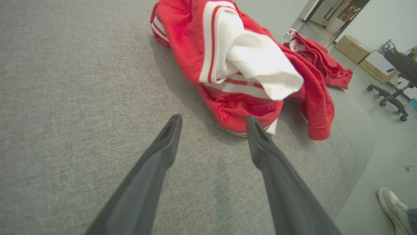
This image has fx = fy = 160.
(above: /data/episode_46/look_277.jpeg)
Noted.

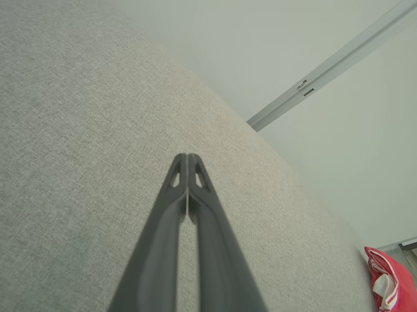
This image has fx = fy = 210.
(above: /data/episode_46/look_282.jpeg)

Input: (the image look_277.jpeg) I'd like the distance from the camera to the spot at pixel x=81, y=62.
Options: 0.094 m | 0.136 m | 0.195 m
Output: 0.136 m
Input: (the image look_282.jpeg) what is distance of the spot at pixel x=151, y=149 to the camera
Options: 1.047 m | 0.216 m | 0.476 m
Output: 0.216 m
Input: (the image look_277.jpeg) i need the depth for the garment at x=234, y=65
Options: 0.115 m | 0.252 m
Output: 0.115 m
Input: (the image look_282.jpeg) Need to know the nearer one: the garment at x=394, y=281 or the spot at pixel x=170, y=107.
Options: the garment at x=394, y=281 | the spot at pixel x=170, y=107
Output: the spot at pixel x=170, y=107
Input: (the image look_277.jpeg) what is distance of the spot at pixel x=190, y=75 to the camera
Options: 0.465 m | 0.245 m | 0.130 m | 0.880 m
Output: 0.130 m
